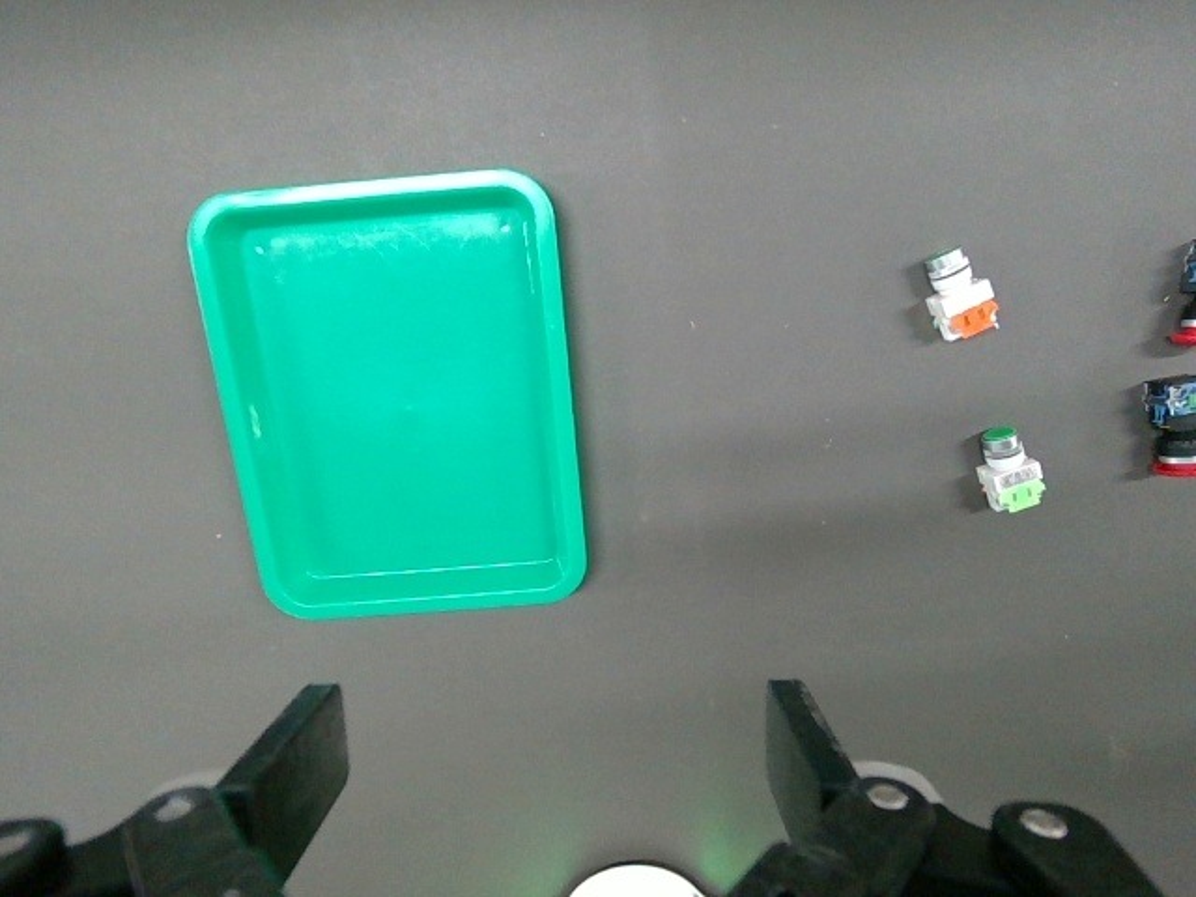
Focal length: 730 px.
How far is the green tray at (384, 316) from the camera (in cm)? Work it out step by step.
Real span ≈ 33.2 cm
Edges: (367, 182), (407, 612)
Span in the image = sqrt((407 - 367)^2 + (612 - 182)^2) = 432 px
Distance = focal length * real span / span in the image = 730 * 33.2 / 432 = 56.1 cm
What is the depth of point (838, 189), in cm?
53.1
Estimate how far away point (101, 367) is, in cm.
56.8
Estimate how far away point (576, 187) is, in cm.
53.2
